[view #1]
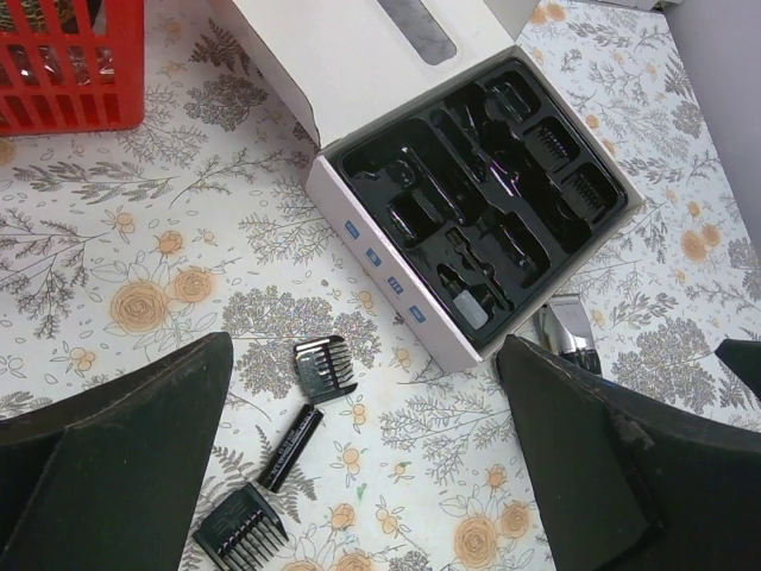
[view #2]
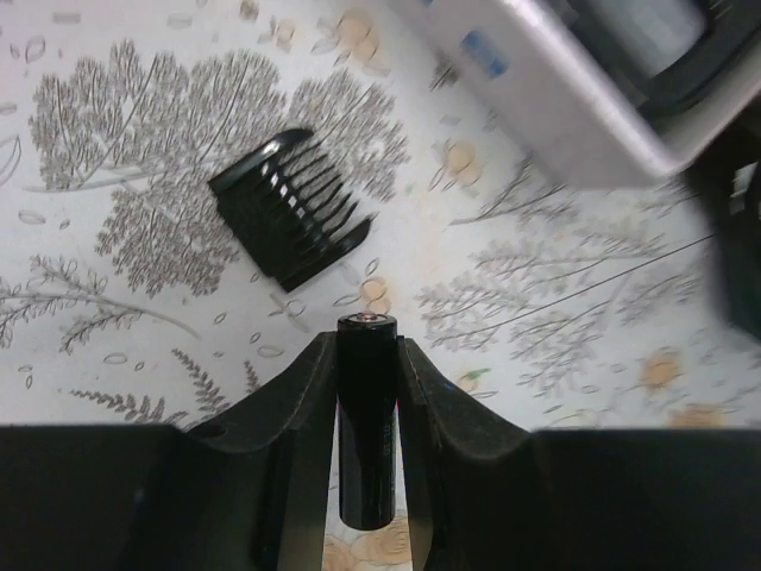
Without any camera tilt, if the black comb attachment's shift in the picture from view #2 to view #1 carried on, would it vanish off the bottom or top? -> Bottom.
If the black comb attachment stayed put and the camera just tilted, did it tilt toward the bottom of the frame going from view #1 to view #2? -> Yes.
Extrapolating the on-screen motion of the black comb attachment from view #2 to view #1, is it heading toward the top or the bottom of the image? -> The bottom.
